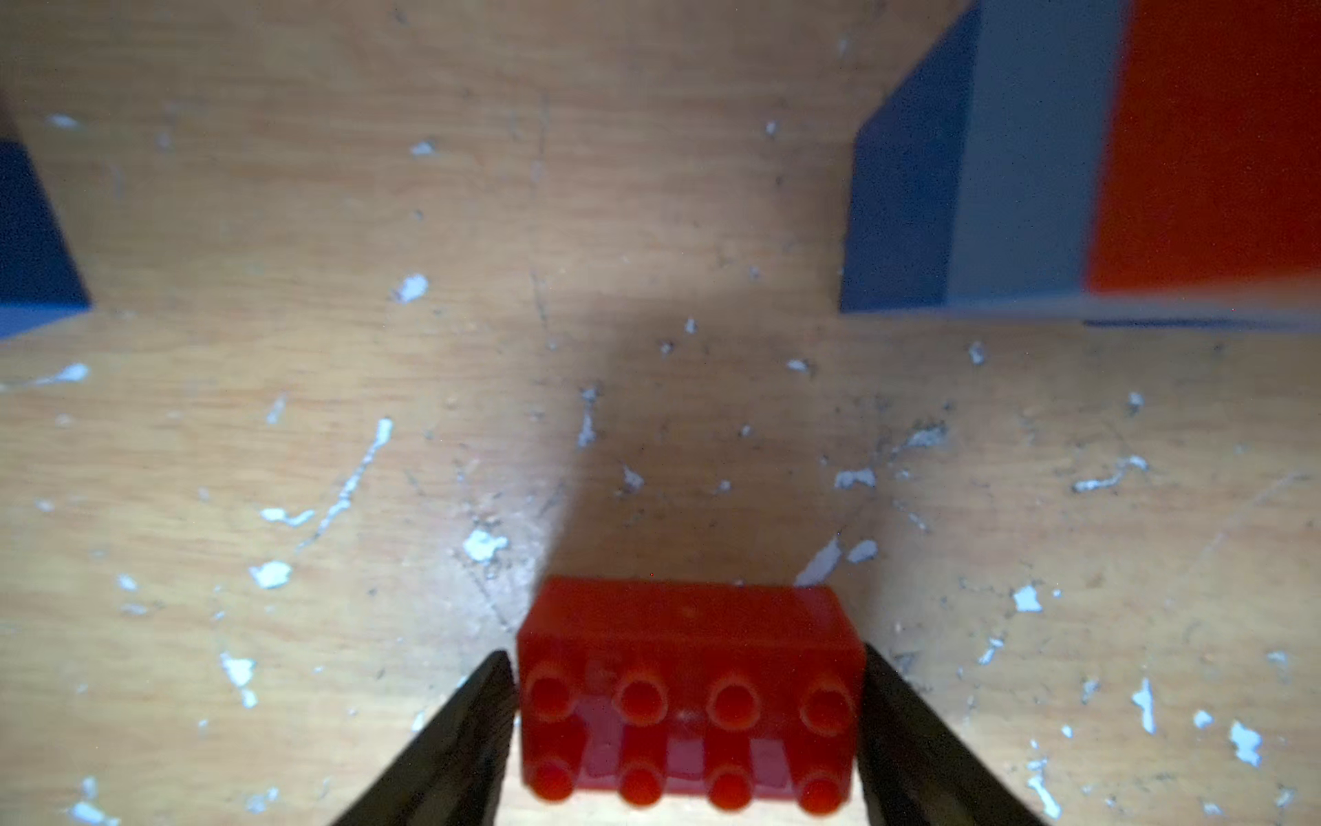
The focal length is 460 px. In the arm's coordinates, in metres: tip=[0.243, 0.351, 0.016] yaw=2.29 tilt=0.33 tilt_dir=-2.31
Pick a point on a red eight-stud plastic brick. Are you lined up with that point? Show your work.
Red eight-stud plastic brick: at (690, 690)
Spot straight below the gripper: (671, 674)
Offset right in the image: about 0.003 m
Offset up in the image: about 0.005 m (measured in the arm's xy plane; from this camera angle, the point appears below the landing spot)
Image right, in the arm's axes = (cos(yaw), sin(yaw)) = (cos(2.29), sin(2.29)) = (-0.659, 0.752)
Image up, in the arm's axes = (-sin(yaw), cos(yaw)) = (-0.752, -0.659)
Move = offset right * image right + offset up * image up = 0.003 * (-0.659, 0.752) + 0.005 * (-0.752, -0.659) = (-0.006, -0.001) m
Target = tip + move = (0.243, 0.351) + (-0.006, -0.001) = (0.237, 0.350) m
Length of the move = sqrt((-0.006)^2 + (-0.001)^2) = 0.006 m
Lined up (within 0.02 m)? 0.006 < 0.02, so yes
